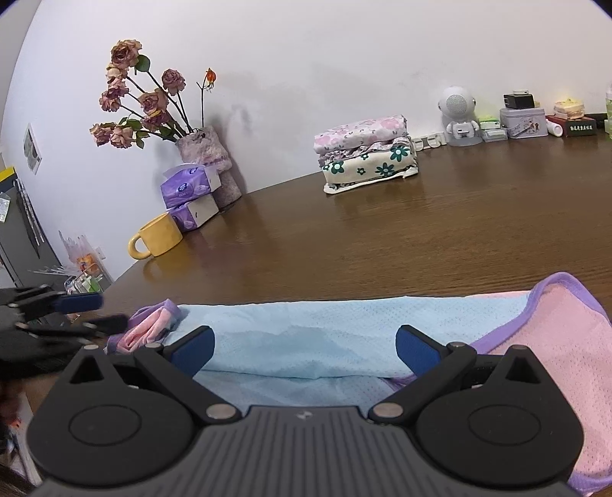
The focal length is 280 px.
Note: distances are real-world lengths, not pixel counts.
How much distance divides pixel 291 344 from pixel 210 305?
134 mm

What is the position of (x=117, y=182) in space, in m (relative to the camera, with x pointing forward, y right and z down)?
(1.083, -0.872, -0.350)

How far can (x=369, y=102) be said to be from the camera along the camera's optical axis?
0.609 metres

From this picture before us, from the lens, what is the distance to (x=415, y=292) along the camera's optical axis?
0.704 ft

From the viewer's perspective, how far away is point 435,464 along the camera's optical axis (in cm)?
3.6

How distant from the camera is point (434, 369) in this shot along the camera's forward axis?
0.076 m

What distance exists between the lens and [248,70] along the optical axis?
0.653m

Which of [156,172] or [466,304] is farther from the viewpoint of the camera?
[156,172]

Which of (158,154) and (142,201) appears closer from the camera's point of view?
(158,154)

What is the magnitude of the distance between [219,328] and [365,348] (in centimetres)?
14.4

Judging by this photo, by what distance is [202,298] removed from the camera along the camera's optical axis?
0.348 m

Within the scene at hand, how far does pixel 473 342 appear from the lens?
0.143m

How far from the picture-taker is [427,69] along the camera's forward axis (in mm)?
511

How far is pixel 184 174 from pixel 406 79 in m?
0.595

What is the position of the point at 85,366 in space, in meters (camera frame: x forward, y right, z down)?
(0.060, -0.064, 0.031)

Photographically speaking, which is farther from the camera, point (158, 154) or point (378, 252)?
point (158, 154)

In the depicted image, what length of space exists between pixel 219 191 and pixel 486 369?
0.789 metres

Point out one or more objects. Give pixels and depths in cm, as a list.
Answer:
- bench (382, 237): 31.1 cm
